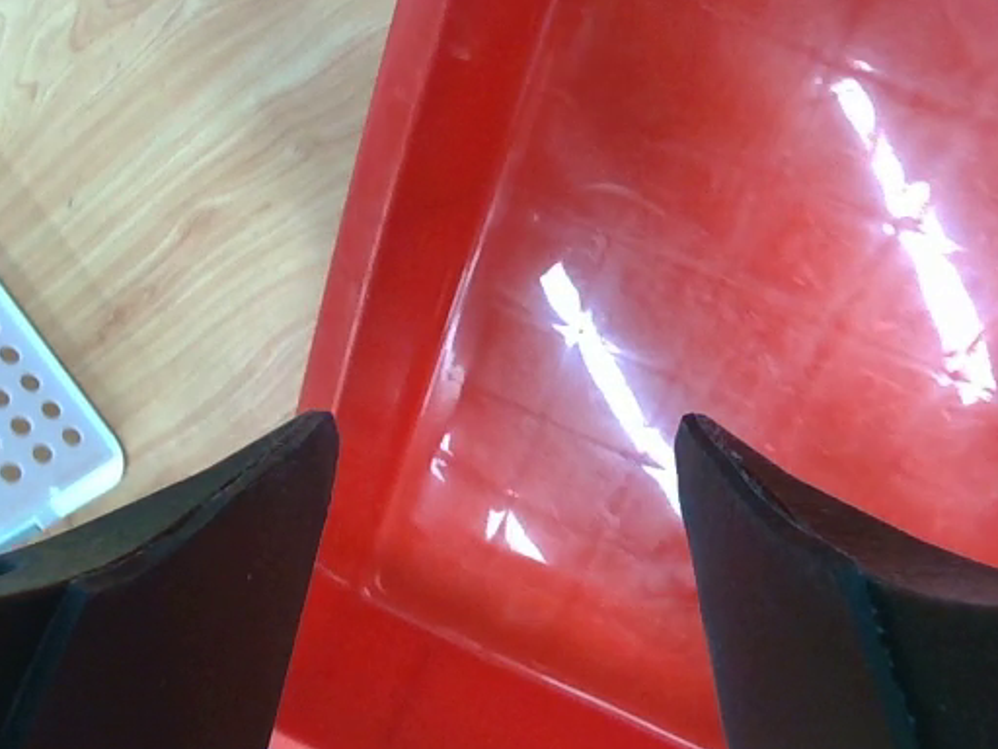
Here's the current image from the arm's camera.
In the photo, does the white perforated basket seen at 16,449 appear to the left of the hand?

Yes.

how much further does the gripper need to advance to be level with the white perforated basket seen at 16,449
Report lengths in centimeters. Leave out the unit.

8.8

